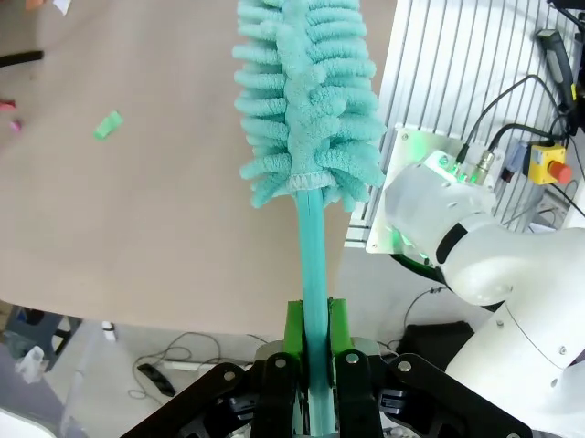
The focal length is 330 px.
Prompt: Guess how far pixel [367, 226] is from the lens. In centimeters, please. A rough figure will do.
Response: 60

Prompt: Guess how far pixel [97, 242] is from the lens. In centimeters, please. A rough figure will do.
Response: 39

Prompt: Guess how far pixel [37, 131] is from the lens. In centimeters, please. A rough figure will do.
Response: 31

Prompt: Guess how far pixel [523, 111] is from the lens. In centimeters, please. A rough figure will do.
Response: 50

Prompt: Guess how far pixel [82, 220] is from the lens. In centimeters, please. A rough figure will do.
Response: 38

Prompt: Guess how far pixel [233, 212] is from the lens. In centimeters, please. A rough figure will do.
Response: 40

